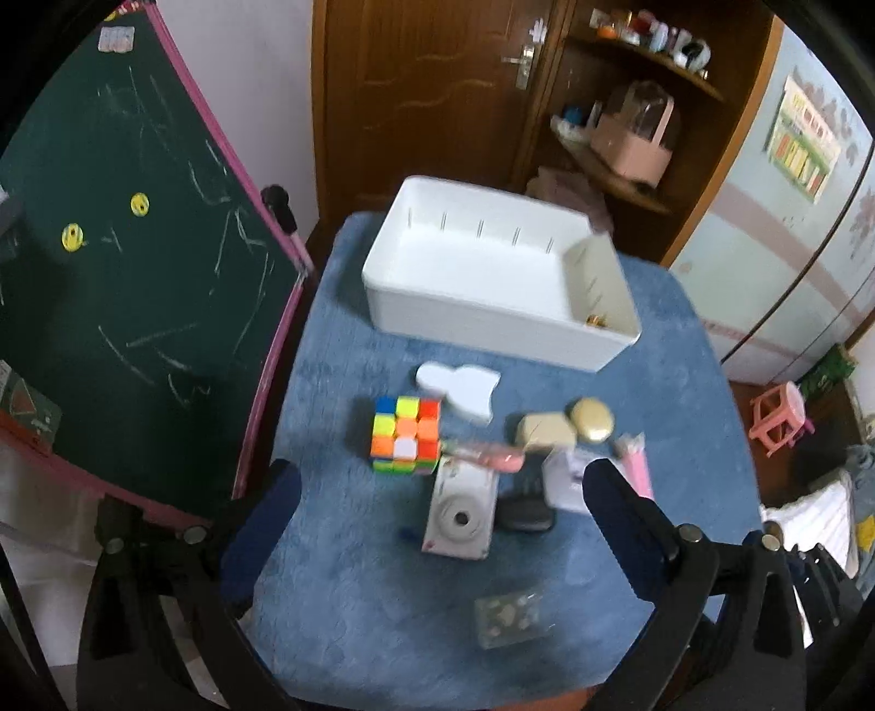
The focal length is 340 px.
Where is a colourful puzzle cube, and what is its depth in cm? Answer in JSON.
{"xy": [405, 445], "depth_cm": 26.5}
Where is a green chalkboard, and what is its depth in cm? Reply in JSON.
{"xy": [202, 282], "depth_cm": 35.9}
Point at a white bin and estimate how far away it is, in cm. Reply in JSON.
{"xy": [466, 265], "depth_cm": 47.0}
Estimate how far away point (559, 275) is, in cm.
49.1
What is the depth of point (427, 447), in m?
0.267
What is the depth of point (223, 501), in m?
0.361
